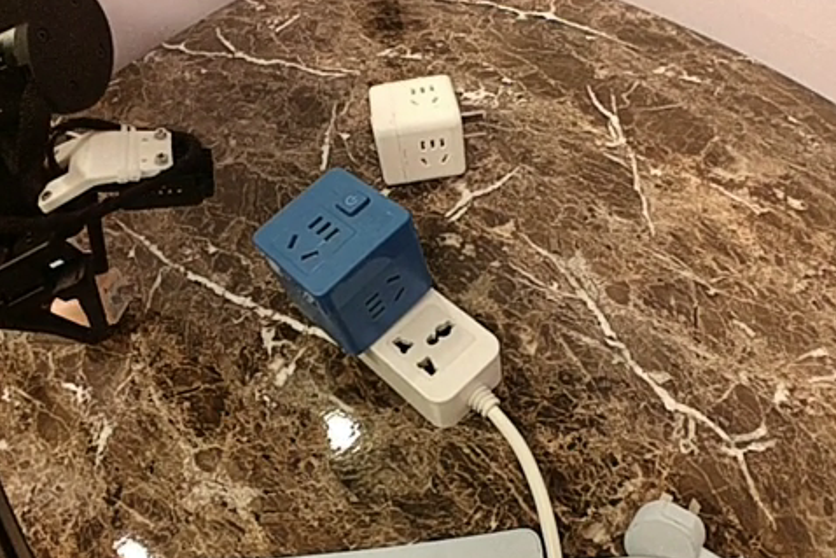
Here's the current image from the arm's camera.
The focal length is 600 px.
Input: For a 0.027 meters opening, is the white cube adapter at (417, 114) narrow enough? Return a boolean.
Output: False
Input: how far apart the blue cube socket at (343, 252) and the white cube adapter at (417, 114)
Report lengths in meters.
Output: Roughly 0.151 meters.
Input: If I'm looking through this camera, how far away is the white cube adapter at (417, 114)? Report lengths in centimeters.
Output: Roughly 36.1 centimeters.
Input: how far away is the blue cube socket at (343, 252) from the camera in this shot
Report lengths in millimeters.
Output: Roughly 265 millimeters.
